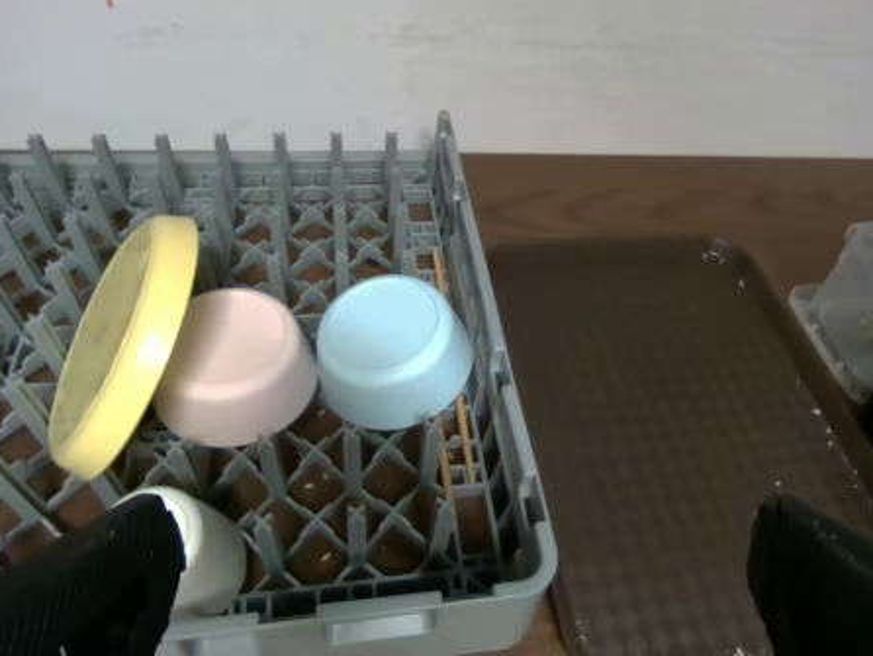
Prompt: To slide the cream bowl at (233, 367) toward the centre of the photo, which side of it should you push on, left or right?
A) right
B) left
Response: B

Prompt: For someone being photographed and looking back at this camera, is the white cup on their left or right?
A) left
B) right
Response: B

